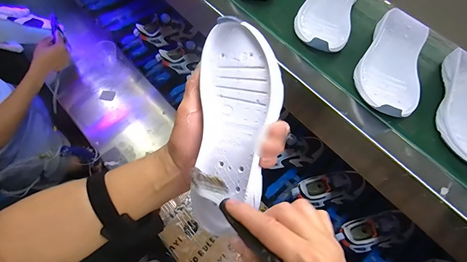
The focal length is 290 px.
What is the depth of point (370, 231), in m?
0.651
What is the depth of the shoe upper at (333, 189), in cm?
73.5
